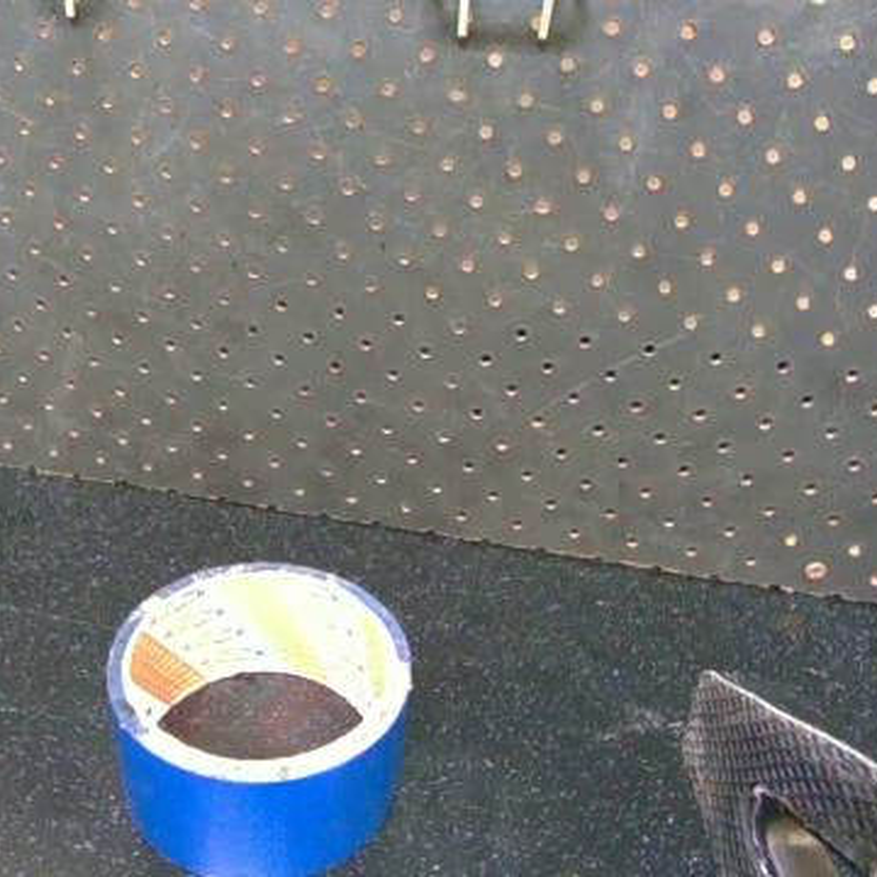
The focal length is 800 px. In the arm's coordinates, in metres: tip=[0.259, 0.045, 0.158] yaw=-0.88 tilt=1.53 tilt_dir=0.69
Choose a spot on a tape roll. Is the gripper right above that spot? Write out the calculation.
Tape roll: pixel (237, 814)
Spot straight below the gripper: below the image
Offset right in the image ≈ -0.019 m
Offset up in the image ≈ 0.068 m
Image right, in the arm's axes = (cos(yaw), sin(yaw)) = (cos(-0.88), sin(-0.88)) = (0.637, -0.771)
Image up, in the arm's axes = (-sin(yaw), cos(yaw)) = (0.771, 0.637)
Move = offset right · image right + offset up · image up = -0.019 · (0.637, -0.771) + 0.068 · (0.771, 0.637) = (0.040, 0.058) m
Goal = tip + move = (0.259, 0.045) + (0.040, 0.058) = (0.299, 0.103) m
Length of the move = √(0.040² + 0.058²) = 0.070 m
Lined up (within 0.02 m)? 0.070 ≥ 0.02, so no
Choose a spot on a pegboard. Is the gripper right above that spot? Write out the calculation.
Pegboard: pixel (622, 293)
Spot straight below the gripper: below the image
Offset right in the image ≈ 0.115 m
Offset up in the image ≈ 0.232 m
Image right, in the arm's axes = (cos(yaw), sin(yaw)) = (cos(-0.88), sin(-0.88)) = (0.637, -0.771)
Image up, in the arm's axes = (-sin(yaw), cos(yaw)) = (0.771, 0.637)
Move = offset right · image right + offset up · image up = 0.115 · (0.637, -0.771) + 0.232 · (0.771, 0.637) = (0.252, 0.059) m
Goal = tip + move = (0.259, 0.045) + (0.252, 0.059) = (0.511, 0.104) m
Length of the move = √(0.252² + 0.059²) = 0.259 m
Lined up (within 0.02 m)? 0.259 ≥ 0.02, so no
